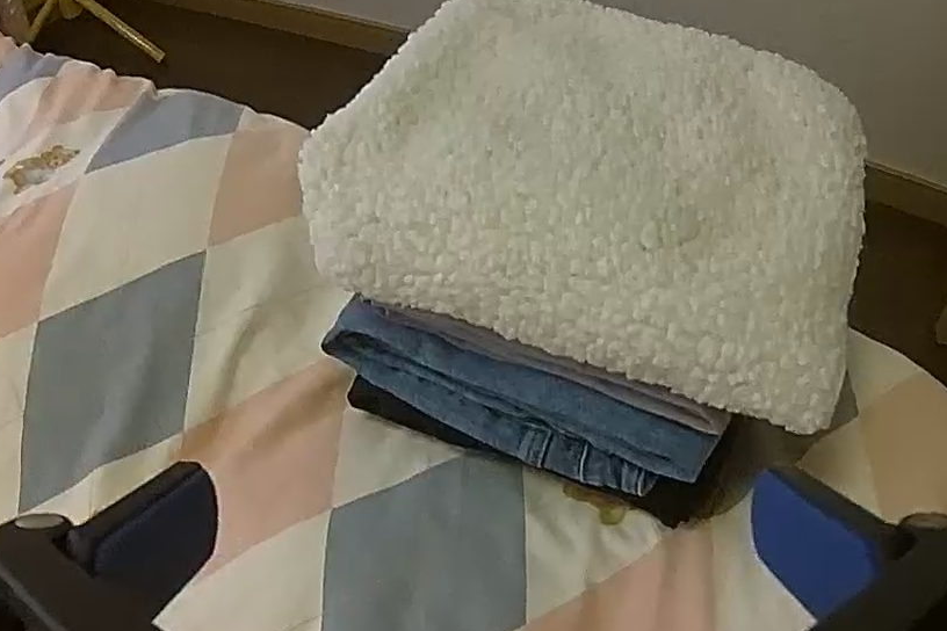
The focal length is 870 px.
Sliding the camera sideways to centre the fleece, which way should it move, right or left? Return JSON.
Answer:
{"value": "right"}
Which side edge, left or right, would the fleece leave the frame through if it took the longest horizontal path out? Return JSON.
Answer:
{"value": "left"}
